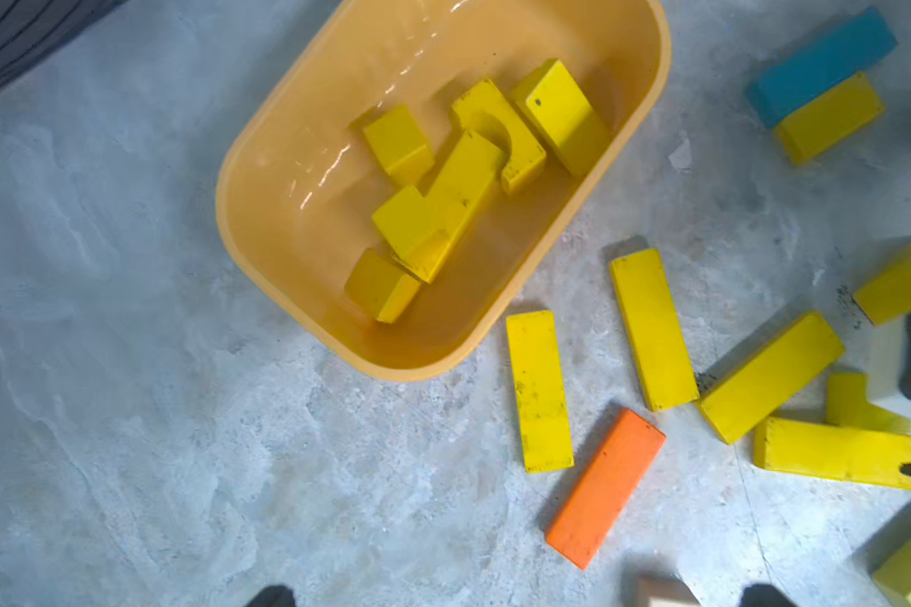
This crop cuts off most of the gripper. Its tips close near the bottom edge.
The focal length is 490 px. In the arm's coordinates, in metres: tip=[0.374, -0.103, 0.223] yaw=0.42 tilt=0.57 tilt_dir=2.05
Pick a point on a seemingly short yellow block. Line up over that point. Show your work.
Seemingly short yellow block: at (546, 439)
Going straight down, the gripper lands at: (529, 447)
Error right in the image ~ 0.010 m
Error up in the image ~ 0.005 m
Image right, in the arm's axes = (cos(yaw), sin(yaw)) = (cos(0.42), sin(0.42)) = (0.913, 0.408)
Image up, in the arm's axes = (-sin(yaw), cos(yaw)) = (-0.408, 0.913)
Move = error right * image right + error up * image up = 0.010 * (0.913, 0.408) + 0.005 * (-0.408, 0.913) = (0.007, 0.009) m
New position = tip + move = (0.374, -0.103) + (0.007, 0.009) = (0.381, -0.094) m
Length of the move = sqrt(0.007**2 + 0.009**2) = 0.011 m
Already lined up (within 0.02 m)? 0.011 < 0.02, so yes
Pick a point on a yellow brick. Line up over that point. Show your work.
Yellow brick: at (750, 394)
Going straight down, the gripper lands at: (529, 447)
Error right in the image ~ 0.132 m
Error up in the image ~ 0.030 m
Image right, in the arm's axes = (cos(yaw), sin(yaw)) = (cos(0.42), sin(0.42)) = (0.913, 0.408)
Image up, in the arm's axes = (-sin(yaw), cos(yaw)) = (-0.408, 0.913)
Move = error right * image right + error up * image up = 0.132 * (0.913, 0.408) + 0.030 * (-0.408, 0.913) = (0.108, 0.081) m
New position = tip + move = (0.374, -0.103) + (0.108, 0.081) = (0.482, -0.022) m
Length of the move = sqrt(0.108**2 + 0.081**2) = 0.135 m
Already lined up (within 0.02 m)? 0.135 >= 0.02, so no
